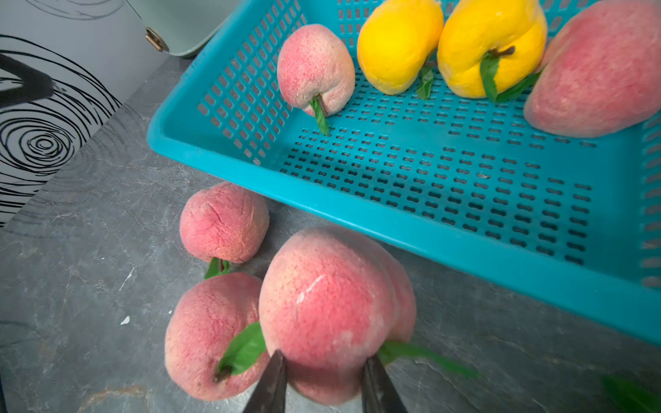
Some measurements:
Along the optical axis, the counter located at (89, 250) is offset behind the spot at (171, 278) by 0.057 m.
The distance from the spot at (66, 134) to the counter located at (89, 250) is 0.317 m.
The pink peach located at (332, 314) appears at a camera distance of 0.084 m.
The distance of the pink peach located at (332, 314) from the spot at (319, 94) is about 0.202 m.
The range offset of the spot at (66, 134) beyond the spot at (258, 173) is 0.334 m.
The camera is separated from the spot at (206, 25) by 0.400 m.
